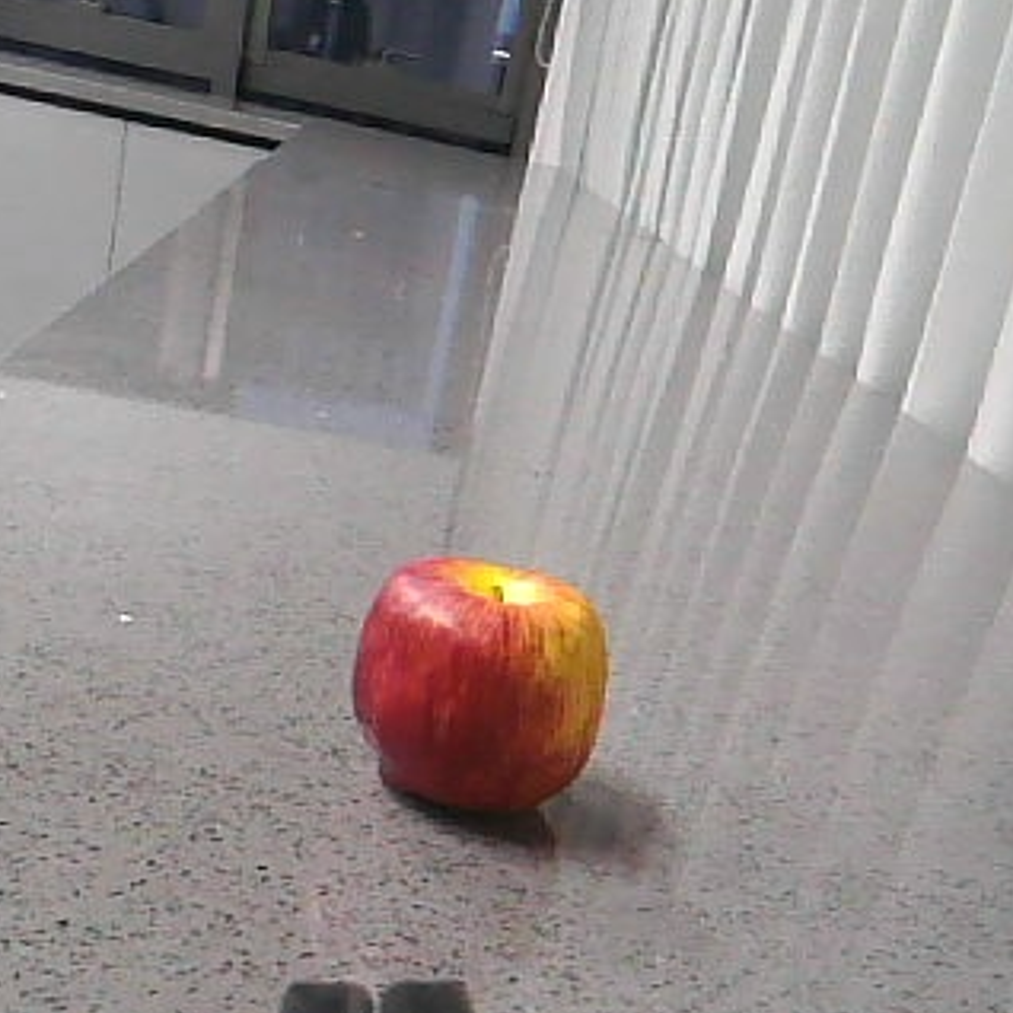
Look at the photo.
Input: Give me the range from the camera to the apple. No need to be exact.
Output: About 42cm
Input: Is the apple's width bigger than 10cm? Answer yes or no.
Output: No
